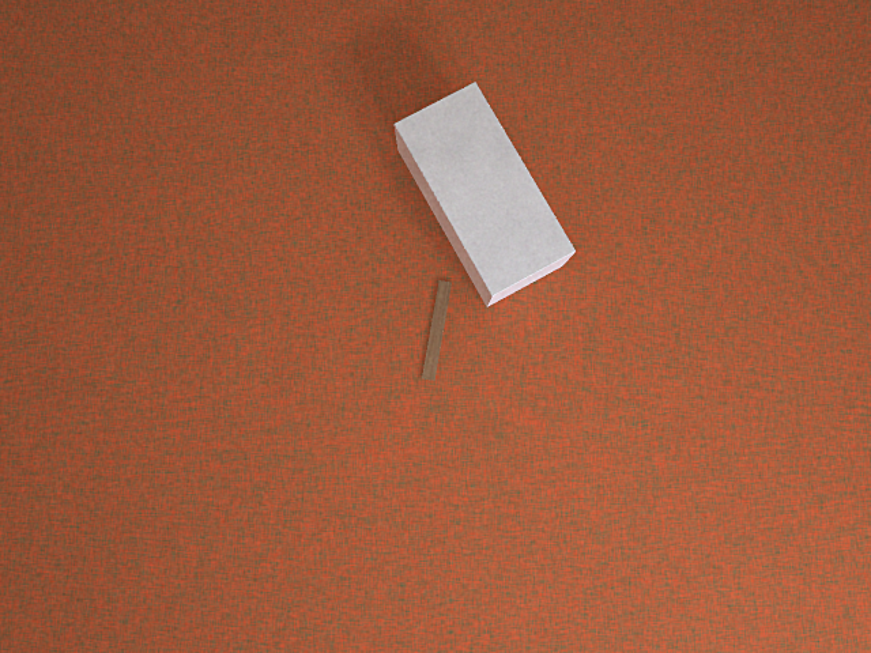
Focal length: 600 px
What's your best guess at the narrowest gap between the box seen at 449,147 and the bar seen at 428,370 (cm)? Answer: 2.1
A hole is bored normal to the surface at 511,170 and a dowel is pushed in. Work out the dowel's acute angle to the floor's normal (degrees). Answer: 0
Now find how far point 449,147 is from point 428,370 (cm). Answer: 23.4
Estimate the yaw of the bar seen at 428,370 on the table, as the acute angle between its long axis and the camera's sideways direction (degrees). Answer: 80
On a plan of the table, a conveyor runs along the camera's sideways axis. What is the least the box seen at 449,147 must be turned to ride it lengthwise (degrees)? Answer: 61
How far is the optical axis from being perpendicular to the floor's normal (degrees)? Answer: 82
